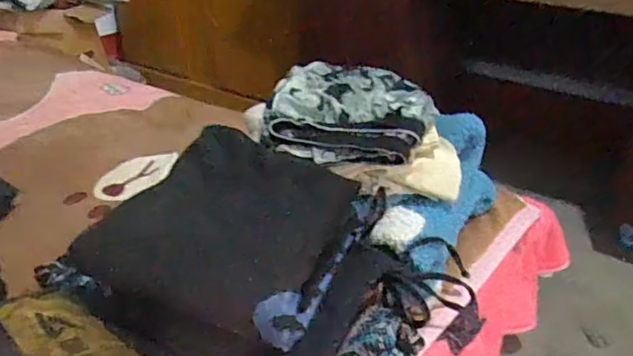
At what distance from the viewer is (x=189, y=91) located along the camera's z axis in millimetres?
2154

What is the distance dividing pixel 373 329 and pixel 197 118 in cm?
59.0

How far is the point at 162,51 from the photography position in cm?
211.4

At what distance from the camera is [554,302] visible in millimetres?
1132

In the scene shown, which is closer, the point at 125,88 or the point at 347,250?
the point at 347,250

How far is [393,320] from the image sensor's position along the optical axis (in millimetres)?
488

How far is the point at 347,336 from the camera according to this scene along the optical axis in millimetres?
473

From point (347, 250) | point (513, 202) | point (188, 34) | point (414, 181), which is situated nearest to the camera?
point (347, 250)

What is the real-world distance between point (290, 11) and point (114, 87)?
76.3cm

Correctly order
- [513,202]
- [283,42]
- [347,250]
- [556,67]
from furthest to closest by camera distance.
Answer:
1. [283,42]
2. [556,67]
3. [513,202]
4. [347,250]

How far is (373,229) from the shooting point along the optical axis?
541 millimetres

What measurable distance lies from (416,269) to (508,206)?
0.267 meters

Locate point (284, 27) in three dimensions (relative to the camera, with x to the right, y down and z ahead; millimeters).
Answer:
(-102, -480, 1727)

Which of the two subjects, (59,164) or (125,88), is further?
(125,88)

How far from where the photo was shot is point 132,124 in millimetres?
950

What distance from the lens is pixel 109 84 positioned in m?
1.099

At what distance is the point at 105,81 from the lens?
1126 mm

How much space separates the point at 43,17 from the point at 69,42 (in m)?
0.103

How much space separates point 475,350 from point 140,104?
2.440 feet

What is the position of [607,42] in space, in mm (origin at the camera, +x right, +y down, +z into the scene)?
(607, -283, 1127)

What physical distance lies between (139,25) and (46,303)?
5.929ft

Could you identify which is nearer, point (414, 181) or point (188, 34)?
point (414, 181)

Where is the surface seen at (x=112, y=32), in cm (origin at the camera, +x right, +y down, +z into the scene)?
(-80.7, -57.4, 213.4)
